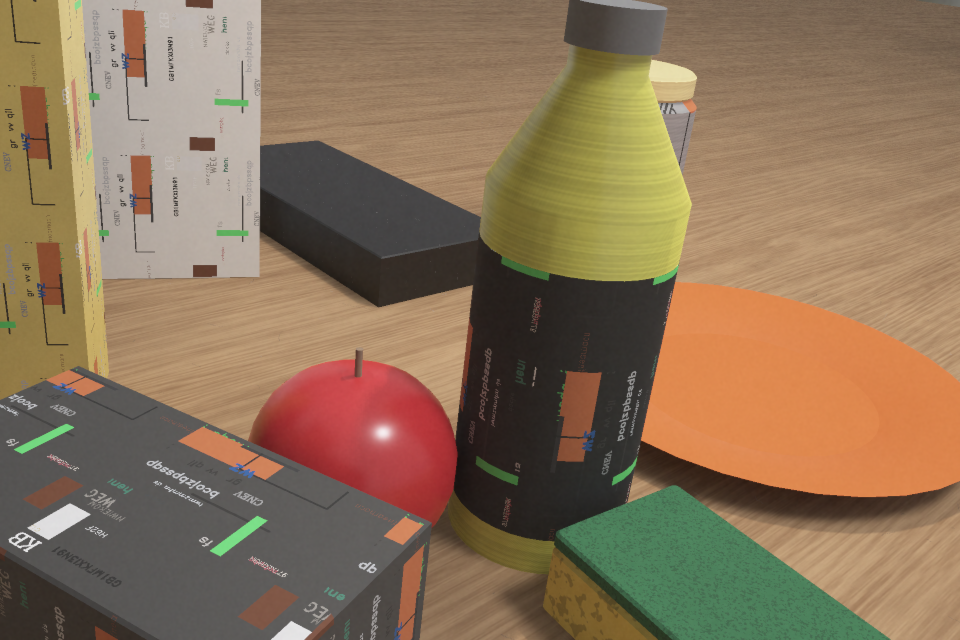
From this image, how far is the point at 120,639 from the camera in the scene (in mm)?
182

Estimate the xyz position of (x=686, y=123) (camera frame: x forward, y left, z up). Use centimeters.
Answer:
(55.5, -12.7, 12.0)

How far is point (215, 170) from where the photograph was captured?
50.2 cm

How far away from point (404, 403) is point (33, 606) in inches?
5.17

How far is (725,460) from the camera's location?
0.384m

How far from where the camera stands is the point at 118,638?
0.182 meters

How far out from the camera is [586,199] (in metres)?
0.270

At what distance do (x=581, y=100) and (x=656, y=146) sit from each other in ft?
0.090

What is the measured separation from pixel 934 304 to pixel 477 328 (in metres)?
0.442

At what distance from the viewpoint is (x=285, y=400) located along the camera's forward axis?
299 millimetres

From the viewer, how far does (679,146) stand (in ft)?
1.832

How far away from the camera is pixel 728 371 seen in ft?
1.585

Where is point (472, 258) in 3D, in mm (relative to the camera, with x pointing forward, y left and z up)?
(552, 5, 38)

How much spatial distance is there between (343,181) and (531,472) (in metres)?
0.365

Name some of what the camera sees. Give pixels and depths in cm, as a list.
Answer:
- box (364, 224): 55.0 cm
- bottle (569, 295): 28.1 cm

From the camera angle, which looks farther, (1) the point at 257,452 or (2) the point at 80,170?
(2) the point at 80,170

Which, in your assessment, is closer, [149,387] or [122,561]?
[122,561]
